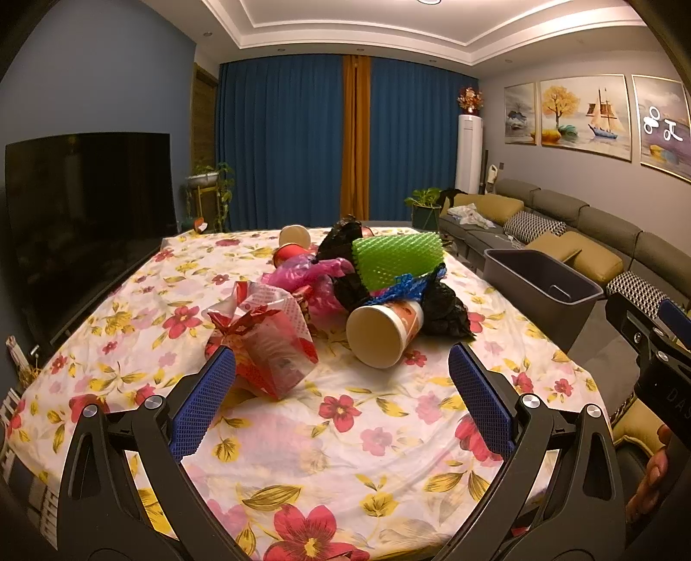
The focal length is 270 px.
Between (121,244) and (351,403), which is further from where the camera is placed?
(121,244)

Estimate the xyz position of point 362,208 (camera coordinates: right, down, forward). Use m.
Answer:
(0.262, -0.889, 3.431)

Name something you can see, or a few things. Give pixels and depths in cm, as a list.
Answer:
- paper cup [382,329]: 27.2 cm

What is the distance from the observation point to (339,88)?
2749 mm

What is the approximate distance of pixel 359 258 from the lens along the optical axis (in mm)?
329

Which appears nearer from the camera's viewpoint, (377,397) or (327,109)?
(377,397)

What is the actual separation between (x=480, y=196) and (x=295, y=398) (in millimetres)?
3183

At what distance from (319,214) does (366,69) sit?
2125 mm

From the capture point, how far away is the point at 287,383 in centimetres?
24.4

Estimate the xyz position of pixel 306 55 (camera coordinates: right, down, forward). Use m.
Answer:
(-0.467, -2.836, 2.500)

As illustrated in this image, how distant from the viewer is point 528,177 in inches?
90.67

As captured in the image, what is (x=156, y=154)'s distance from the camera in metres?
1.334

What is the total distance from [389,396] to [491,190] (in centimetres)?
363.9

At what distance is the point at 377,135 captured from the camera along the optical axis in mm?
3058

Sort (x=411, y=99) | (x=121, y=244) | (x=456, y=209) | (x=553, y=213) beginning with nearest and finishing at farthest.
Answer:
1. (x=121, y=244)
2. (x=553, y=213)
3. (x=456, y=209)
4. (x=411, y=99)

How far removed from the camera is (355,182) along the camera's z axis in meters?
3.283

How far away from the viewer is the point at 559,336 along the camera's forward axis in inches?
12.51

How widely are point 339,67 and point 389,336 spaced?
3.615m
